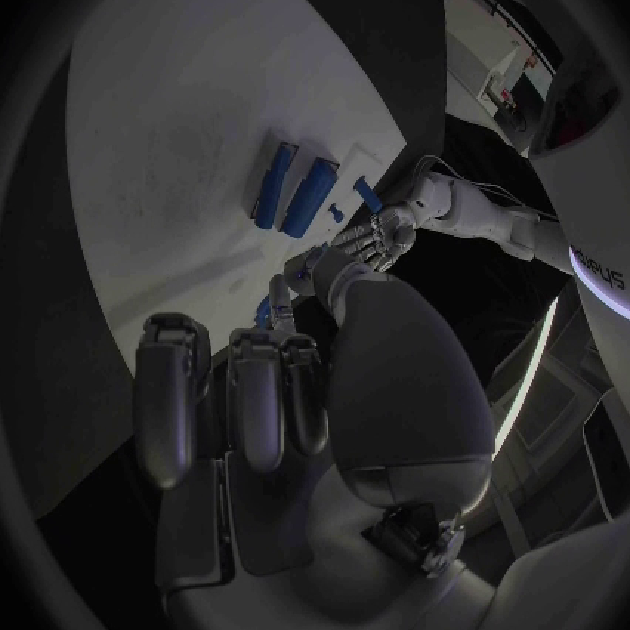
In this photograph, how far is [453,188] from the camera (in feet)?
1.200

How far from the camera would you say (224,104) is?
0.082 meters

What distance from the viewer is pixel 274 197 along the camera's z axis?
0.460 ft

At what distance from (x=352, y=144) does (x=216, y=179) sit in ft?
0.543

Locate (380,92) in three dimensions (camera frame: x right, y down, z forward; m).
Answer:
(0.068, -0.191, 0.152)

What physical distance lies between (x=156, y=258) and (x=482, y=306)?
4.322 ft

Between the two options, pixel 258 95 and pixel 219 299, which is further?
pixel 219 299

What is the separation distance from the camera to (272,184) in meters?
0.135

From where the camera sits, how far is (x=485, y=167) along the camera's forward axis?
31.31 inches

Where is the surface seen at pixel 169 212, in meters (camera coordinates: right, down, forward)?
(-0.100, -0.055, 0.107)

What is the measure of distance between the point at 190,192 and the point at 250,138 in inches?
2.03

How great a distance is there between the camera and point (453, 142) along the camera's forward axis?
0.874 m

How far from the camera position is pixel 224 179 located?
12.6 centimetres

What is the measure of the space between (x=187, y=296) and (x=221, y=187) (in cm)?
10.0

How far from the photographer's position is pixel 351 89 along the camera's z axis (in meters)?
0.129

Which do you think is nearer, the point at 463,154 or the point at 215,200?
the point at 215,200
